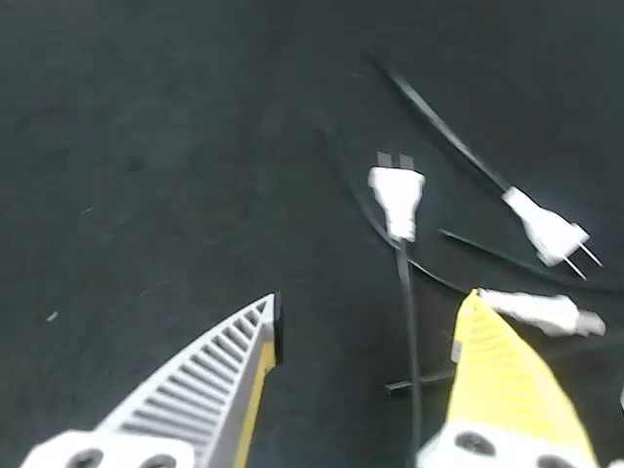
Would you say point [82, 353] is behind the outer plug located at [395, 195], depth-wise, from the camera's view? no
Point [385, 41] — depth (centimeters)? 28.7 centimeters
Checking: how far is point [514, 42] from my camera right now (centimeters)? 30.0 centimeters
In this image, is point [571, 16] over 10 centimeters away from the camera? yes
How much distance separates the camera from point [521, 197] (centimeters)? 24.7 centimeters
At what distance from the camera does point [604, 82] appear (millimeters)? 295 millimeters
